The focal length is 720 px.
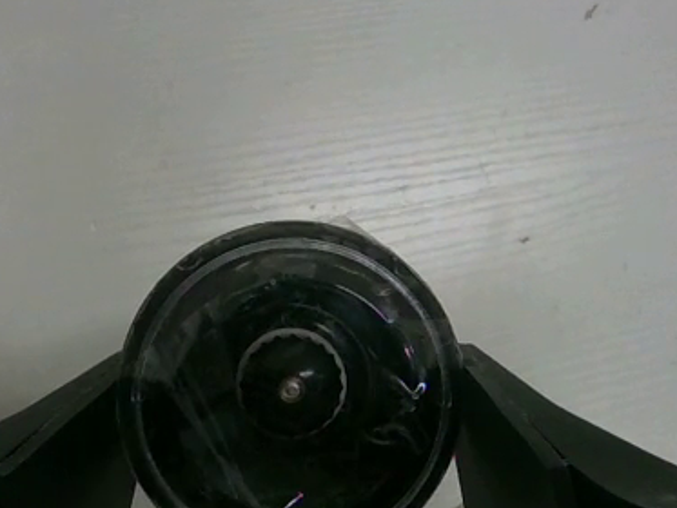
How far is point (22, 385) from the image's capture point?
0.25m

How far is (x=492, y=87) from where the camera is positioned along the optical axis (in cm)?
27.0

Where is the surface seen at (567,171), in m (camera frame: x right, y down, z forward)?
(0.086, -0.031, 0.271)

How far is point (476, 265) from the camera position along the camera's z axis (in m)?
0.27

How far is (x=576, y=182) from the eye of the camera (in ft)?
0.89

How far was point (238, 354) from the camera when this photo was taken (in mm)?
121

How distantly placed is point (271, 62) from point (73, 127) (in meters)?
0.07

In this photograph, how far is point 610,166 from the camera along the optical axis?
0.27 metres

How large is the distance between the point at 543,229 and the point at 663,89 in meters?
0.07

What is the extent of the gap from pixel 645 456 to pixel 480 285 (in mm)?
179

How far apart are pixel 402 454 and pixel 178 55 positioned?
0.19 m

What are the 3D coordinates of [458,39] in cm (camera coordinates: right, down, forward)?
(4.5, -8.0, 27.0)

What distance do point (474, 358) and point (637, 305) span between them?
16.4 cm

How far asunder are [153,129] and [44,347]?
0.286 feet

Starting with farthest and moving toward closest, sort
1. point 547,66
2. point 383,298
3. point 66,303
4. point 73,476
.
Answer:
point 547,66 > point 66,303 > point 383,298 > point 73,476

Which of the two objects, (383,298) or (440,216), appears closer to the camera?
(383,298)

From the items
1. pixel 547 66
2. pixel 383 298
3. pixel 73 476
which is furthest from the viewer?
pixel 547 66

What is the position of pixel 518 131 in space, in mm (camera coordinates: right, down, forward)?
(67, -46, 270)

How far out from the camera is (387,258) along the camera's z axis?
0.13m

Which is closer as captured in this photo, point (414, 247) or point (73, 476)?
point (73, 476)

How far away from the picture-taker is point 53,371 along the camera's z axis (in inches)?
9.84

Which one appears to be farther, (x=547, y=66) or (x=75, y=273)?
(x=547, y=66)

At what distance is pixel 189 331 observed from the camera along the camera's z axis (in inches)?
4.78
